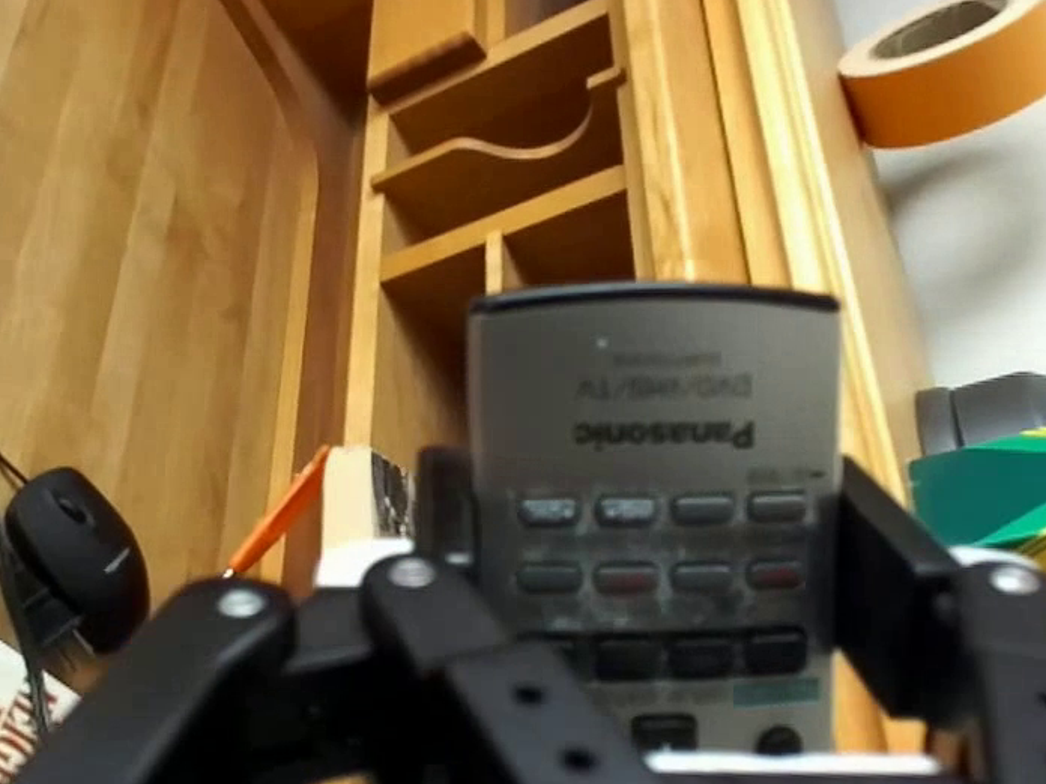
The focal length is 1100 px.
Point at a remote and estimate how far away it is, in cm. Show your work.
Location: (659, 451)
Edge pixels: (475, 511), (831, 521)
Size in pixels = sqrt((831 - 475)**2 + (521 - 511)**2) = 356 px
Real size ~ 4.7 cm
Depth = focal length * real size / size in pixels = 1100 * 4.7 / 356 = 14.5 cm
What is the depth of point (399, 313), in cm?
66.0
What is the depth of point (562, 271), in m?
0.63
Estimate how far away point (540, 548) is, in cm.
14.6
